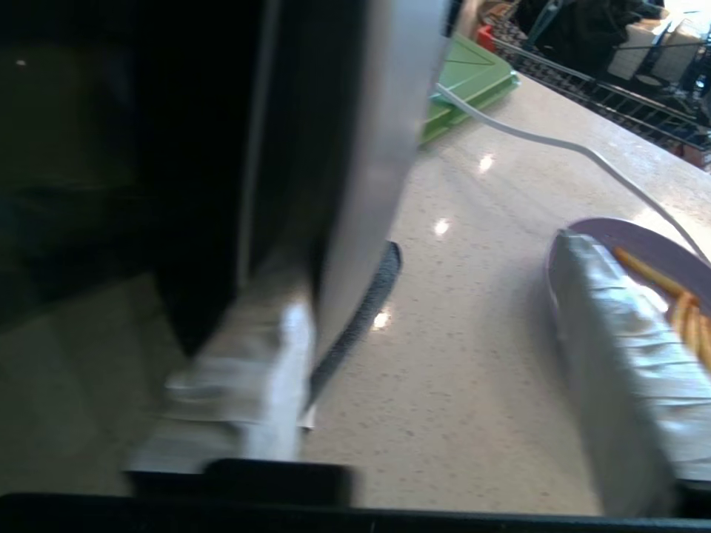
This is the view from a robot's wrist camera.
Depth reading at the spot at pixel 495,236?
14.9 in or so.
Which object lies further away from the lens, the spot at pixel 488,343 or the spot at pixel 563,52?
I'd go with the spot at pixel 563,52.
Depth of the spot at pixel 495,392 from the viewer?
Maybe 11.0 in.
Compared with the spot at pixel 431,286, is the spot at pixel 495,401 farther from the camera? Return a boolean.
False
